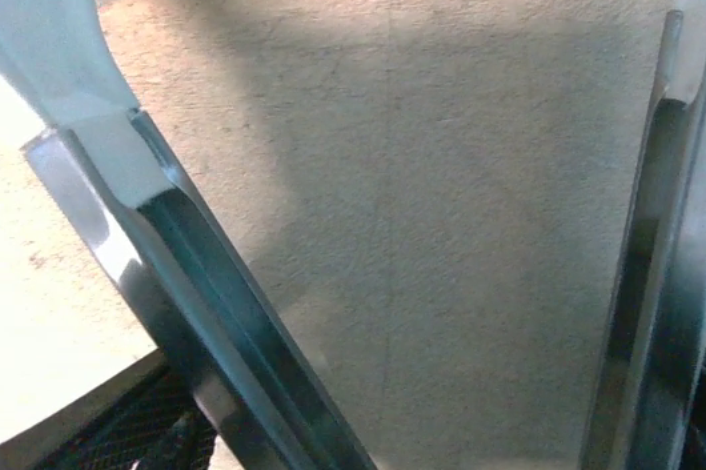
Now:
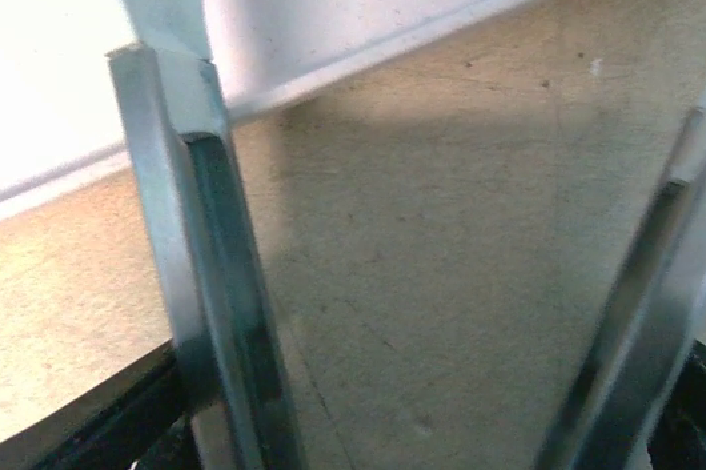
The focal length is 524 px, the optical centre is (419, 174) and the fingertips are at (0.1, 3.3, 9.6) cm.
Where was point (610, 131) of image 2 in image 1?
[446, 32]
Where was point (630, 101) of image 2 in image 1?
out of view
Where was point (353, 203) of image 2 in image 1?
[177, 113]
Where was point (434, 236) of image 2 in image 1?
[263, 147]
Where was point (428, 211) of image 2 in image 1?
[254, 120]
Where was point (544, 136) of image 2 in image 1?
[375, 39]
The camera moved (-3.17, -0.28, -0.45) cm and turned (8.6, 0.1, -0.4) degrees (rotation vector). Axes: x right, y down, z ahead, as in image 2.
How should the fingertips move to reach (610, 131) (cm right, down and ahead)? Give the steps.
In image 1: (446, 32)
Lens distortion: small
With the camera's turn undone = (446, 32) rotated by (-8.6, -0.1, 0.4) degrees = (445, 114)
Parallax in x = 445 - 610 = -165 px
Pixels from centre = 445 - 419 = 26 px
Depth = (focal length · move right - pixels from centre · move ahead) / parallax = (524 · (-3.17) - 26 · (-0.45)) / (-165) = (-1661.08 - (-11.7)) / (-165) = -1649.38 / (-165) = 10.0 cm
Right of the camera = (x - centre x) · depth / focal length = (610 - 419) · 10.0 / 524 = 3.6 cm
Down from the camera = (y - centre y) · depth / focal length = (131 - 174) · 10.0 / 524 = -0.8 cm
Offset = (right, down, depth) - fingertips = (3.6, -0.8, 10.0) - (0.1, 3.3, 9.6) = (3.5, -4.1, 0.4) cm
Between the fingers? no
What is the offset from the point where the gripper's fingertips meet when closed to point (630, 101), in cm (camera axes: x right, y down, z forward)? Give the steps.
In image 1: out of view, so can't triangulate
Estimated depth ≈ 9.9 cm
Right of the camera = (x - centre x) · depth / focal length = (630 - 419) · 9.9 / 524 = 4.0 cm
Down from the camera = (y - centre y) · depth / focal length = (101 - 174) · 9.9 / 524 = -1.4 cm
Offset = (right, down, depth) - fingertips = (4.0, -1.4, 9.9) - (0.1, 3.3, 9.6) = (3.9, -4.7, 0.3) cm
Between the fingers? no
